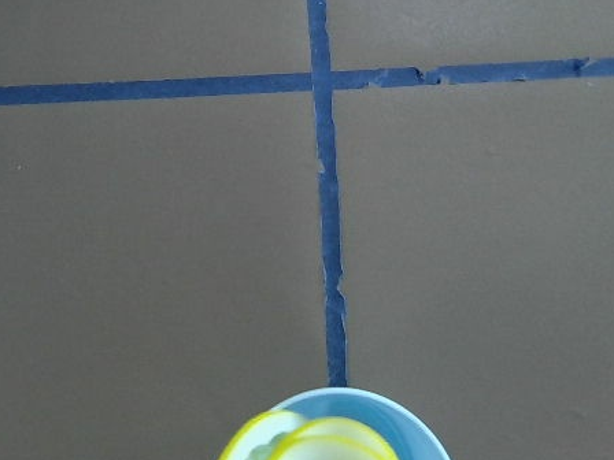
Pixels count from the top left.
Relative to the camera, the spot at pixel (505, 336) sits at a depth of 301 millimeters.
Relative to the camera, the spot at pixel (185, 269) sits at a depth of 302 millimeters.
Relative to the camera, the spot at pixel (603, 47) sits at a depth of 326 millimeters.
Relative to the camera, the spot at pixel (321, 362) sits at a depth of 296 millimeters.
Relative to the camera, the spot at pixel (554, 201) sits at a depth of 312 millimeters.
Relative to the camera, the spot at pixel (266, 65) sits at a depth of 320 millimeters.
